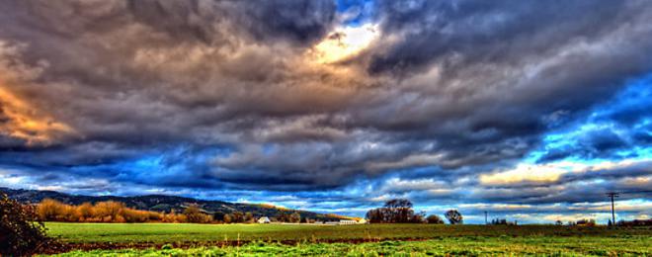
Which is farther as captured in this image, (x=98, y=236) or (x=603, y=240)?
(x=98, y=236)

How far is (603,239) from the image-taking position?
4938 centimetres

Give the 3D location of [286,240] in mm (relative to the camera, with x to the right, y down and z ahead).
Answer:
(-5040, 14481, 55875)

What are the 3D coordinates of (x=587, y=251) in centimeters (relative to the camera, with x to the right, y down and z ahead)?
(1926, 907, 3189)

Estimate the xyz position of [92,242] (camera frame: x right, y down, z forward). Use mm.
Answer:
(-28452, 13895, 52688)

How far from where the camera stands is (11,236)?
32.3m

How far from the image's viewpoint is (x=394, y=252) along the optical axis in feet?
97.3

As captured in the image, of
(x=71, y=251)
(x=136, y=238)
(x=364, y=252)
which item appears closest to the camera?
(x=364, y=252)

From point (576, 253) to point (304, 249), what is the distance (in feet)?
61.8

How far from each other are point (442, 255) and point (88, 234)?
6345 centimetres

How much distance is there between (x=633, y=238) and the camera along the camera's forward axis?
53.2m

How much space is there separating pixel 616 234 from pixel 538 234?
14429 mm

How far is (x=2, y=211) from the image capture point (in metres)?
32.8

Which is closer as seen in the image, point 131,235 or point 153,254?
point 153,254

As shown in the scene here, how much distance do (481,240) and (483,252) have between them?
21162 millimetres

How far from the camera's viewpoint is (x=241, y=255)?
27.2 m

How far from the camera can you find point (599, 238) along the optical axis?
52250mm

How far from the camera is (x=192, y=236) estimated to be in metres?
70.5

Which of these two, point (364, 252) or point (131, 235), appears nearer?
point (364, 252)

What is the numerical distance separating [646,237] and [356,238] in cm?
3657

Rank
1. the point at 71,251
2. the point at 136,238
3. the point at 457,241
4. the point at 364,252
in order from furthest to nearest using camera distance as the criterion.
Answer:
the point at 136,238 → the point at 457,241 → the point at 71,251 → the point at 364,252

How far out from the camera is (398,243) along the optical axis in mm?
39938

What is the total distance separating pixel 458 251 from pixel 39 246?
31951 millimetres
